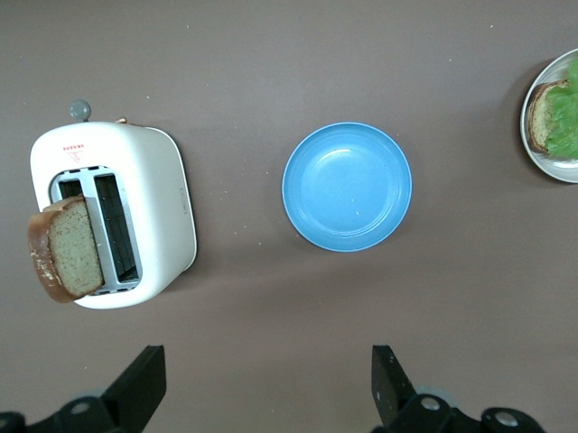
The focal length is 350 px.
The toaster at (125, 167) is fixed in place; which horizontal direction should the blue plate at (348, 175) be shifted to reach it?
left
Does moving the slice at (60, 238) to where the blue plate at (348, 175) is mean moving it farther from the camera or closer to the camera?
farther
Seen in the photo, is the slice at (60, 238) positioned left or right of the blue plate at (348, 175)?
left
